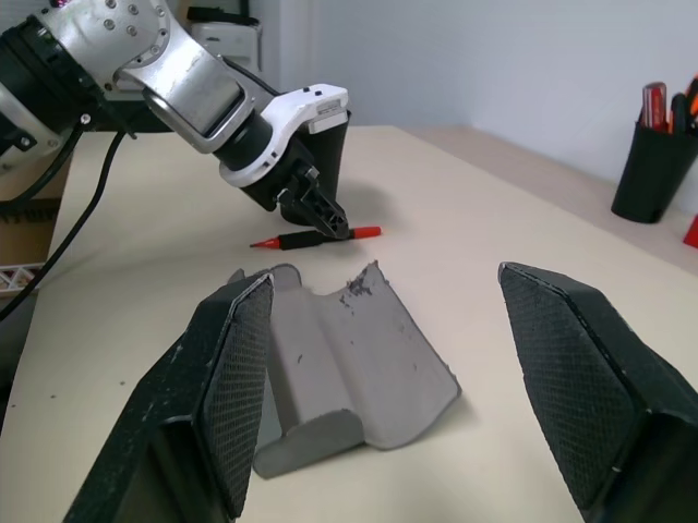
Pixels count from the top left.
Looking at this photo, what's the depth of the spot at <558, 367>? 0.075 metres
distance from camera to the spot at <553, 366>? 0.077 metres
How far back from the lens is the spot at <420, 412>? 0.248 metres
Which is more close to camera, the spot at <315, 484> or the spot at <515, 330>? The spot at <515, 330>
What's the camera depth reading for the spot at <149, 51>? 0.276 metres
